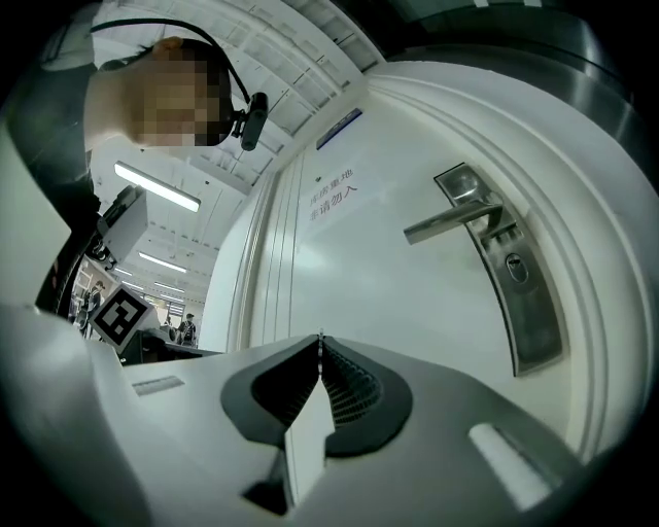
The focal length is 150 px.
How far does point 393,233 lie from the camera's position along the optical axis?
27.5 cm

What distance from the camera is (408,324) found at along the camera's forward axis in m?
0.21

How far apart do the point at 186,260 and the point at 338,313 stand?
4037 mm

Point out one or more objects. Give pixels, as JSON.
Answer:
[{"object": "keyhole", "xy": [517, 271]}]

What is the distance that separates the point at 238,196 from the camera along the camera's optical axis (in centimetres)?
161.0

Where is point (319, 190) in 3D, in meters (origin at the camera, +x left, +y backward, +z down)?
(0.030, -0.523, -0.242)

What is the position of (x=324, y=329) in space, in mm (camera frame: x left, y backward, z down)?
(7, -311, 149)

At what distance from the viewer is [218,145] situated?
1151 millimetres

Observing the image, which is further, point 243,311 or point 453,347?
point 243,311

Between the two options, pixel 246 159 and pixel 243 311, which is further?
pixel 246 159

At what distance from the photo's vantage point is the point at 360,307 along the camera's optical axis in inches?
10.73

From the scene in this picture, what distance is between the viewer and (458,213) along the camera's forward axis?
0.476 ft

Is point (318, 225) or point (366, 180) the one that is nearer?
point (366, 180)

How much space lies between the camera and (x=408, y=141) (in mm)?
311

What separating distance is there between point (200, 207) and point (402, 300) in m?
2.64

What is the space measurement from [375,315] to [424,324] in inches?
3.21

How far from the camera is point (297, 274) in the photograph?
17.64 inches

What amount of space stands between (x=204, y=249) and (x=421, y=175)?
3.48 m
